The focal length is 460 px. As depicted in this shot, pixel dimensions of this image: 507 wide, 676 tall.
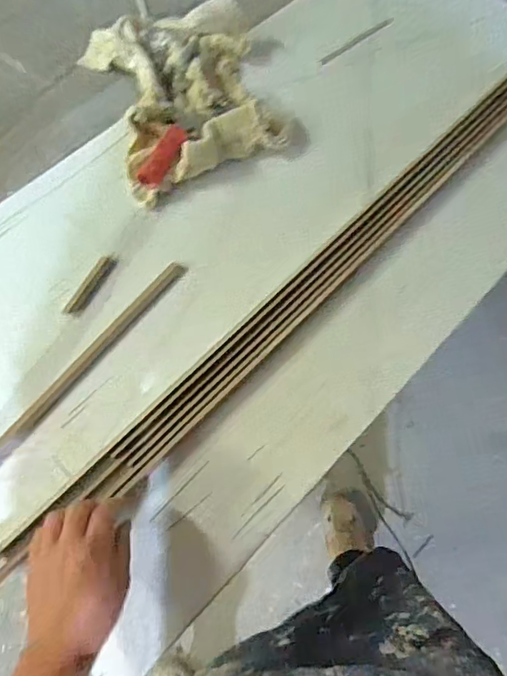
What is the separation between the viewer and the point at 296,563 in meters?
1.258

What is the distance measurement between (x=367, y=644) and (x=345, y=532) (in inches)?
25.56

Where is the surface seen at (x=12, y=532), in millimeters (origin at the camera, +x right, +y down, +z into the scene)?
(-270, 217, 508)

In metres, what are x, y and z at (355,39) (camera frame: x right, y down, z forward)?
(0.184, -0.538, 0.833)

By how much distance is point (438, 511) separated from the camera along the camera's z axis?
1.309 meters

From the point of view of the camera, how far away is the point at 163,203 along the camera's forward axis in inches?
26.48

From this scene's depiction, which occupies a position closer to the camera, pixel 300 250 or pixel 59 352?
pixel 59 352

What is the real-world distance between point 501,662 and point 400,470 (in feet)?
1.648

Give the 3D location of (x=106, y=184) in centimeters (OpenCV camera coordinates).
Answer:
(-22.0, -22.9, 68.1)

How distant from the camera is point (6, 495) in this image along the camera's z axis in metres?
0.527

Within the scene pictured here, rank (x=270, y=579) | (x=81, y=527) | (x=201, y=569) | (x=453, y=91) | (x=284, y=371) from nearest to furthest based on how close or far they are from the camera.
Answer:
1. (x=81, y=527)
2. (x=201, y=569)
3. (x=284, y=371)
4. (x=453, y=91)
5. (x=270, y=579)

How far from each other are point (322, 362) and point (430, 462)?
3.145 ft

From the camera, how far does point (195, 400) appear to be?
561 mm

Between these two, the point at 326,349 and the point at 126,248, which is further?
the point at 126,248

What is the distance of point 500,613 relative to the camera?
1.187 meters

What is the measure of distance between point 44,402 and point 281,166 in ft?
1.543

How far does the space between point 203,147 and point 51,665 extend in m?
0.616

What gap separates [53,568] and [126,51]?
738 millimetres

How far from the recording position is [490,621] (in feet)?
3.904

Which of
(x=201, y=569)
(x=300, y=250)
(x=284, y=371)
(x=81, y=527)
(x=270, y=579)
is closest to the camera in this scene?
(x=81, y=527)

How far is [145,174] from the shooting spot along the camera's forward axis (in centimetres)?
65.8

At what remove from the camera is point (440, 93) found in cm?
80.4
